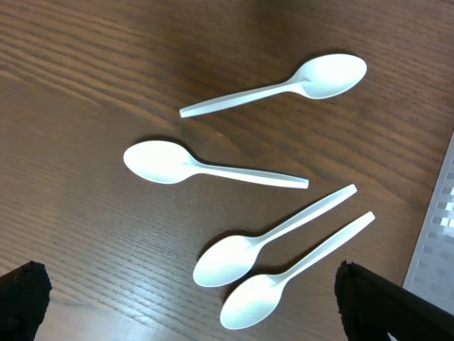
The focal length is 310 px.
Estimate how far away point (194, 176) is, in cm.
28.6
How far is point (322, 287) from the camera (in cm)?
28.2
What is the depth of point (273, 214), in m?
0.284
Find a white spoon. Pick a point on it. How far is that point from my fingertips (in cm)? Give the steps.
Where the fingertips would meet: pixel (185, 279), depth ≈ 9.5 cm
White spoon: pixel (253, 302), depth ≈ 27.7 cm
Ahead = object depth − fingertip depth = 27.7 − 9.5 = 18.2 cm
Right of the fingertips ≈ 5.9 cm
Down from the fingertips ≈ 8.5 cm
Distance = √(ahead² + right² + down²) = √(18.2² + 5.9² + 8.5²) = 20.9 cm
